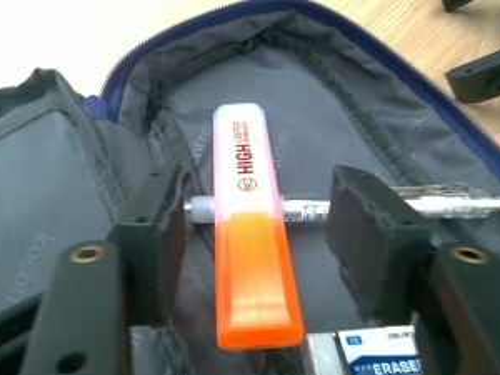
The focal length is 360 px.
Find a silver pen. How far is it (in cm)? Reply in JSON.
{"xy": [449, 200], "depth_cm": 15.1}
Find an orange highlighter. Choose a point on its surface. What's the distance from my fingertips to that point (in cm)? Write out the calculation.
Where the fingertips would meet: at (267, 206), depth: about 11.2 cm
Orange highlighter: at (257, 312), depth: about 10.0 cm
Ahead = object depth - fingertip depth = 10.0 - 11.2 = -1.2 cm
Right of the fingertips: about -0.4 cm
Down from the fingertips: about 2.9 cm
Total distance = sqrt(ahead^2 + right^2 + down^2) = sqrt((-1.2)^2 + (-0.4)^2 + 2.9^2) = 3.2 cm
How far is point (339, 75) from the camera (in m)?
0.190
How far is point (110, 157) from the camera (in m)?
0.150
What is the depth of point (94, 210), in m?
0.136
